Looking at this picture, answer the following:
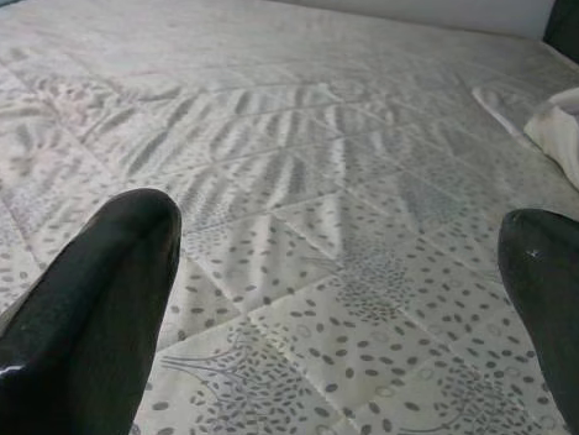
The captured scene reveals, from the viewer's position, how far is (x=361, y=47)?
102.2 centimetres

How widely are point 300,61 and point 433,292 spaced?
59.4cm

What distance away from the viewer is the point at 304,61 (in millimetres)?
880

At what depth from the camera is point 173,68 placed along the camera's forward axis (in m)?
0.76

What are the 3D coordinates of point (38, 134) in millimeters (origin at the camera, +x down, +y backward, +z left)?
(-89, -541, 265)

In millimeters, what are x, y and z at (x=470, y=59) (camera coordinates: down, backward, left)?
(-338, -1047, -390)

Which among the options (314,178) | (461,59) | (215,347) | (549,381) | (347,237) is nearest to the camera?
(549,381)

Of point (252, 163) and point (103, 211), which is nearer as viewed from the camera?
point (103, 211)

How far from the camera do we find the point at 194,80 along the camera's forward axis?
73.1cm

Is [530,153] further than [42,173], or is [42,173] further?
[530,153]

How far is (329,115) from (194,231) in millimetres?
326

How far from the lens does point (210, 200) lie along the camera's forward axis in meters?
0.47

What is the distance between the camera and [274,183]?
509mm

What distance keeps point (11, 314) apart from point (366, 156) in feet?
1.79

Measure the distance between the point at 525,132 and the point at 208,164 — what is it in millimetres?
483

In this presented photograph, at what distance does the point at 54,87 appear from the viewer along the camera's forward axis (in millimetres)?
653

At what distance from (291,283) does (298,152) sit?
0.750ft

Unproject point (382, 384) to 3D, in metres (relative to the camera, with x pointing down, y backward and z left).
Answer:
(0.104, -0.316, -0.058)

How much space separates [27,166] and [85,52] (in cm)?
36.9

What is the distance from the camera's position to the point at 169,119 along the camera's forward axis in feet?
2.00

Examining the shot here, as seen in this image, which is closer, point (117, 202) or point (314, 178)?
point (117, 202)

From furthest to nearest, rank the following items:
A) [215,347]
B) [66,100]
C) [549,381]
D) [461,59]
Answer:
1. [461,59]
2. [66,100]
3. [215,347]
4. [549,381]

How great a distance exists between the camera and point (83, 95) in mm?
636
